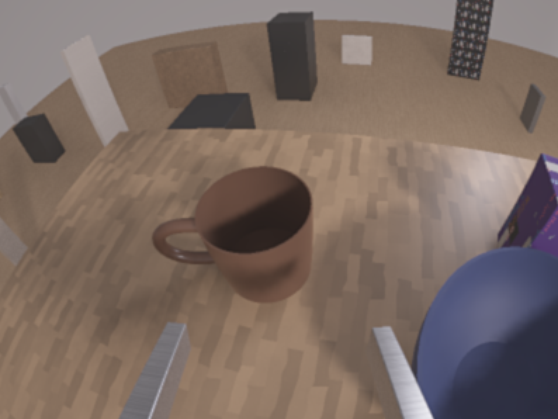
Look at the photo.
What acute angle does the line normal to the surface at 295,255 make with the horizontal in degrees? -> 2°
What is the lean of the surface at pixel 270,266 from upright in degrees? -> 2°
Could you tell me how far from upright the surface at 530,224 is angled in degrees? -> 0°
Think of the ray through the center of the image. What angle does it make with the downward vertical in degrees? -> 43°
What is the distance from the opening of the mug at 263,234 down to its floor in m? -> 0.062 m
